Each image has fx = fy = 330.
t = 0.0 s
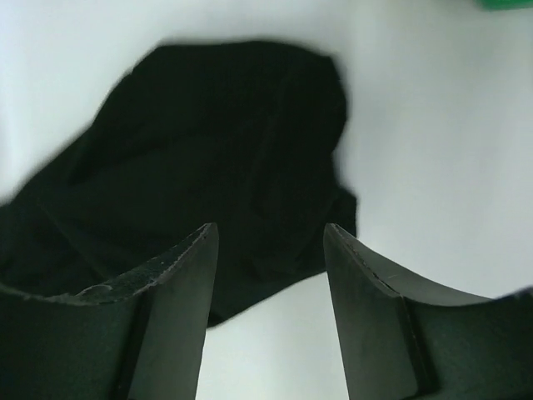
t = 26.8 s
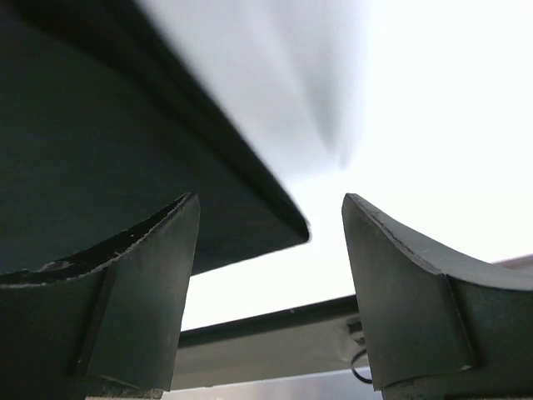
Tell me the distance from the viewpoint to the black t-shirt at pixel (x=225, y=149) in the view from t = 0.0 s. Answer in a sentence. The depth is 28 centimeters.
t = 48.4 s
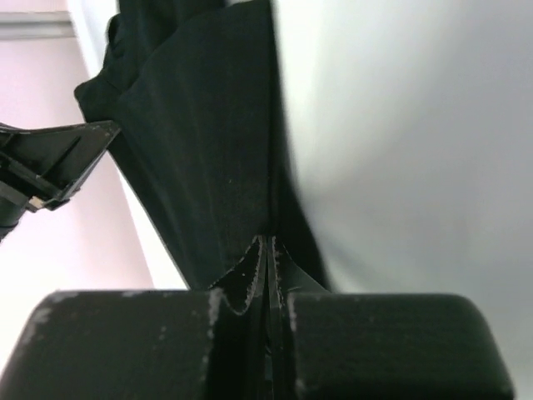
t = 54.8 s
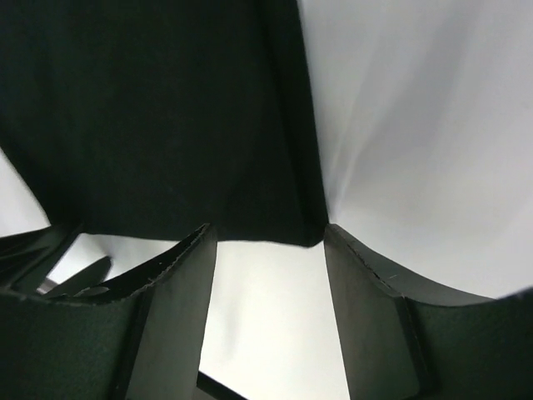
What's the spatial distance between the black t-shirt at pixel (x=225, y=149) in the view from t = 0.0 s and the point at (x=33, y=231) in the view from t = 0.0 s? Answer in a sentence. My estimate is 23 centimeters.
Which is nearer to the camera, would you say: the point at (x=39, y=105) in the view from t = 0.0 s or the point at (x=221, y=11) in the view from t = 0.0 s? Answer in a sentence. That's the point at (x=221, y=11) in the view from t = 0.0 s.
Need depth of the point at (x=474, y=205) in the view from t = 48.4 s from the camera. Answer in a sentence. It's about 9 centimeters away.
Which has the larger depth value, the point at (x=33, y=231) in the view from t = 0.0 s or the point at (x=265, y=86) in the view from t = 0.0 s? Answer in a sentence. It's the point at (x=33, y=231) in the view from t = 0.0 s.
